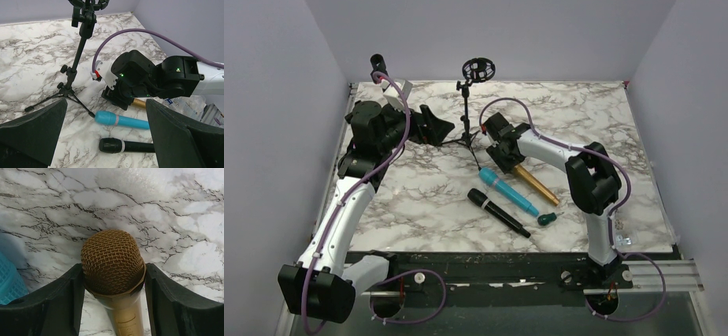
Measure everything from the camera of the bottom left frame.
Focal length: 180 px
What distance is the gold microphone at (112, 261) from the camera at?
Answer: 4.5in
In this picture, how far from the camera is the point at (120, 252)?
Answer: 4.6in
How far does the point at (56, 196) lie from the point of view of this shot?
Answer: 4.9in
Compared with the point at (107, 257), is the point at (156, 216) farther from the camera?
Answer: yes
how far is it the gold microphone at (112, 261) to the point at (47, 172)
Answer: 2.8in
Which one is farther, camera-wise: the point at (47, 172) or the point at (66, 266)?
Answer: the point at (66, 266)
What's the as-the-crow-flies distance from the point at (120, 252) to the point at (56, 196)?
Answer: 2.4in
